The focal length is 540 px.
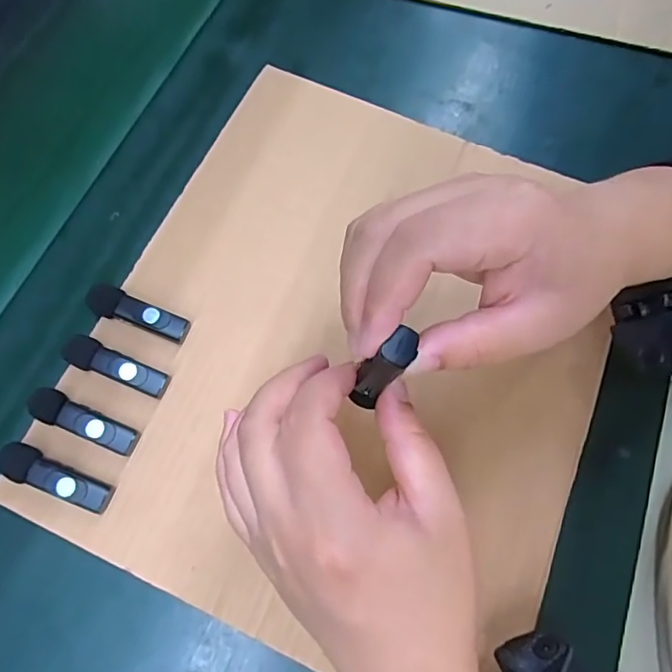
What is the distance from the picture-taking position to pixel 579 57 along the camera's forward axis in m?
0.435

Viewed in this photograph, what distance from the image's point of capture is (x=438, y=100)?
0.409 m

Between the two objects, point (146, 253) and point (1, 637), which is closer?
point (1, 637)

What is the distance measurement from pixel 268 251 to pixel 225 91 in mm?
140

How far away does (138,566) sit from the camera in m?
0.294

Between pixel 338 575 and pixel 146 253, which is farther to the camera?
pixel 146 253

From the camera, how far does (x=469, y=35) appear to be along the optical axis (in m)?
0.430

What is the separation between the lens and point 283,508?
194mm

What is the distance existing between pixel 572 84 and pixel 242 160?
271mm

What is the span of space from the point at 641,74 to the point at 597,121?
0.220 ft

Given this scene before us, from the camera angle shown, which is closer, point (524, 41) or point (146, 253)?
point (146, 253)

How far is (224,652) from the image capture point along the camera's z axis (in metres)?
0.289

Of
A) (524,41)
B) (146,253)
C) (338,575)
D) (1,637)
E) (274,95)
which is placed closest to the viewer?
(338,575)

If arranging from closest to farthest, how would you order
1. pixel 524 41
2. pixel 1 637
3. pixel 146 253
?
pixel 1 637 < pixel 146 253 < pixel 524 41

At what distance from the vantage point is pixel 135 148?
1.200 feet

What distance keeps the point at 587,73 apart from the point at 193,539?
447 mm

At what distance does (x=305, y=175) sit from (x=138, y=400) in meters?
0.190

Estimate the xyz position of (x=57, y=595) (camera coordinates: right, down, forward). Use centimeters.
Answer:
(-14.8, 13.7, 28.7)

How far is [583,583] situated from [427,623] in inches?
6.72

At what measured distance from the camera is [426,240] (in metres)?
0.178

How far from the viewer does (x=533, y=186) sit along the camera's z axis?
18.4 centimetres

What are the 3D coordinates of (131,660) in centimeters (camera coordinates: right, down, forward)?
(-10.6, 16.6, 28.4)

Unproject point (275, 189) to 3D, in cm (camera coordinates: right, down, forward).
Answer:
(-4.3, -10.3, 37.0)
